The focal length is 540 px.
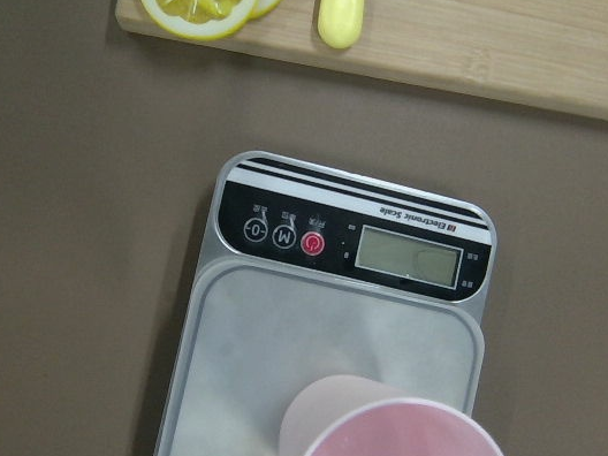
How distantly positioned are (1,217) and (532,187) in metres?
0.285

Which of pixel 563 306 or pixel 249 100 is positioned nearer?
pixel 249 100

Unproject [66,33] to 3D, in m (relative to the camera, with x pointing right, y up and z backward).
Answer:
(-0.121, 0.099, -0.271)

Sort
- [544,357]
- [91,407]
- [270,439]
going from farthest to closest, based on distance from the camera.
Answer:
1. [544,357]
2. [91,407]
3. [270,439]

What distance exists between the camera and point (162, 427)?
237mm

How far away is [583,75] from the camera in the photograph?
11.79 inches

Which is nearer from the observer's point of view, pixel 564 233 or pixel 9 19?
pixel 9 19

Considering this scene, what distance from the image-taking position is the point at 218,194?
26.0 cm

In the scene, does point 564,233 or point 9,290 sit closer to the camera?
point 9,290

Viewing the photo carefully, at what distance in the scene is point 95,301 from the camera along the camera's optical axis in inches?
10.56

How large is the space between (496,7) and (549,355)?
193 mm

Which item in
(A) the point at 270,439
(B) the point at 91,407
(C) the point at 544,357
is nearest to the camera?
(A) the point at 270,439

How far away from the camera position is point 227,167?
0.261 m

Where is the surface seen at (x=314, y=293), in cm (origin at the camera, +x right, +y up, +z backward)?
(0.5, -3.0, -25.0)

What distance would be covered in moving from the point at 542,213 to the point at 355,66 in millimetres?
135

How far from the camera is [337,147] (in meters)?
0.292

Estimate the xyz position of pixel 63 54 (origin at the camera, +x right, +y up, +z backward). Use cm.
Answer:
(-12.2, 8.8, -27.0)

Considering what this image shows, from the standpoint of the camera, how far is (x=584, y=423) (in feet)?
1.018

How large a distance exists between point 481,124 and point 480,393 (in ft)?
0.492

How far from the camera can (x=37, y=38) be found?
26.8cm

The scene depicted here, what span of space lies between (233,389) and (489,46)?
220mm

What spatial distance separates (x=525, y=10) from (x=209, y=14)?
0.168 metres

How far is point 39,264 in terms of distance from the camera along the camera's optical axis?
265mm
